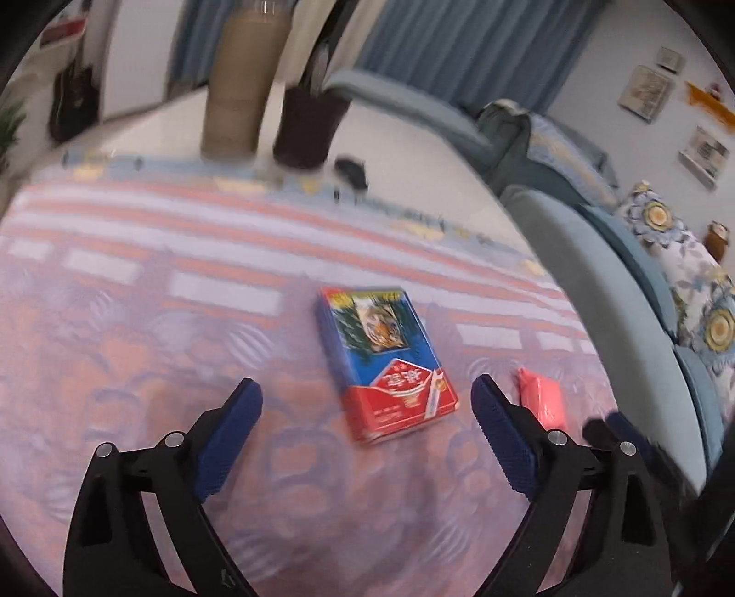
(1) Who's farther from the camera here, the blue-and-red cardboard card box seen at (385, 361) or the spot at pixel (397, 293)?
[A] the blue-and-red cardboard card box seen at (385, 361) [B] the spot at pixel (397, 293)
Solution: B
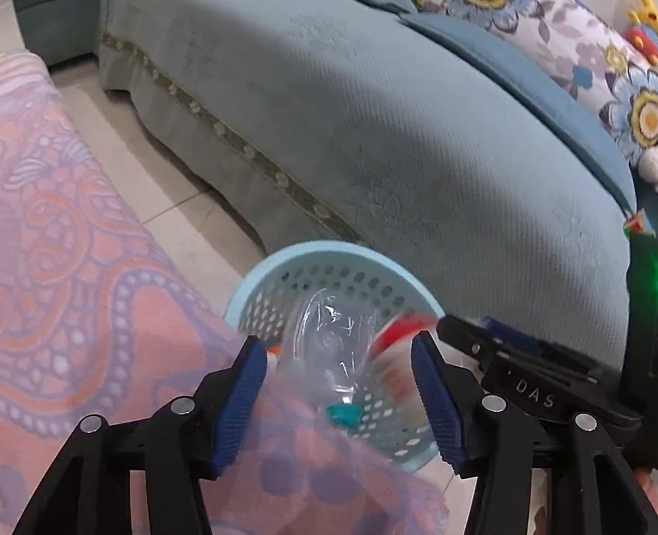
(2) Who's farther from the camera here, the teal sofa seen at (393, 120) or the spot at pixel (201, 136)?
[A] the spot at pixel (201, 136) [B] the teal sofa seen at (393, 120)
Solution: A
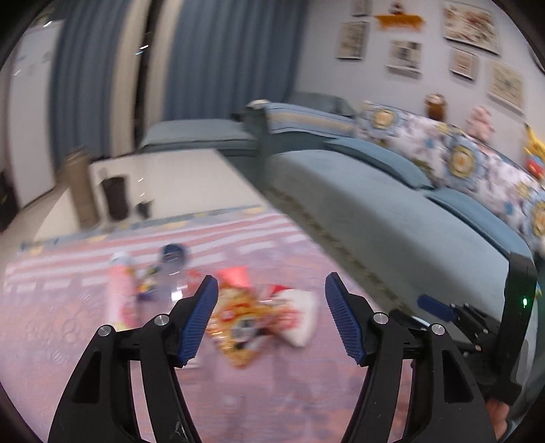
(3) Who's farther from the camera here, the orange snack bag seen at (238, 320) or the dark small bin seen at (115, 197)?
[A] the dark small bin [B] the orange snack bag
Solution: A
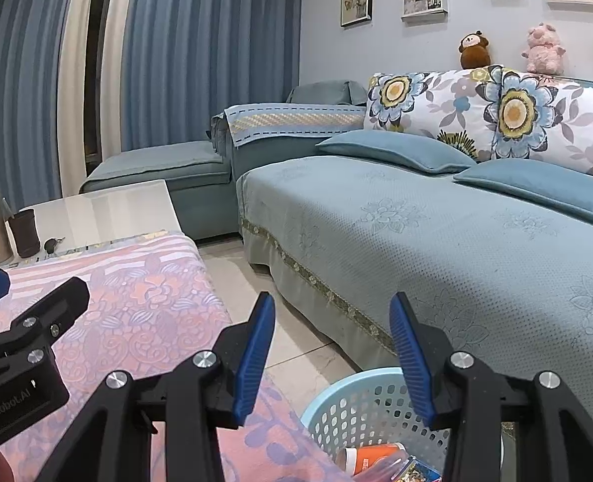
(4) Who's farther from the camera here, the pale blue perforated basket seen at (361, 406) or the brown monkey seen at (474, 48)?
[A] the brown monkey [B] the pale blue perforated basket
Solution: A
